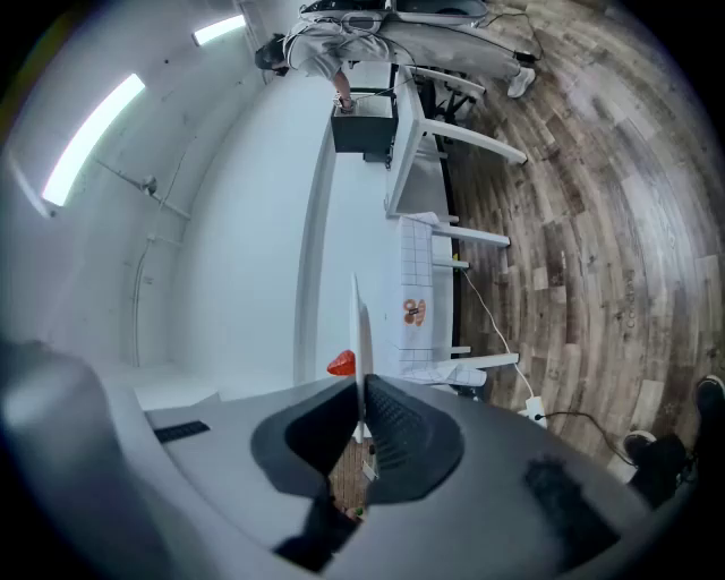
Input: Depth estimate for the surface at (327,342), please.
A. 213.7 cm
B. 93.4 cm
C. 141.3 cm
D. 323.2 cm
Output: C. 141.3 cm
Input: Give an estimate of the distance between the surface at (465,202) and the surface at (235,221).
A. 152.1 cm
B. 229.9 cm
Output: B. 229.9 cm
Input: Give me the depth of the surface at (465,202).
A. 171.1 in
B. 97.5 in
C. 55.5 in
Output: C. 55.5 in
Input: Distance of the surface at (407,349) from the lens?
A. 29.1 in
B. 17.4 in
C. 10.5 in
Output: A. 29.1 in
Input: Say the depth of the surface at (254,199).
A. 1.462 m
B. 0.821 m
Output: A. 1.462 m
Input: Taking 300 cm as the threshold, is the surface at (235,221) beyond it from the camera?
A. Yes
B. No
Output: B. No
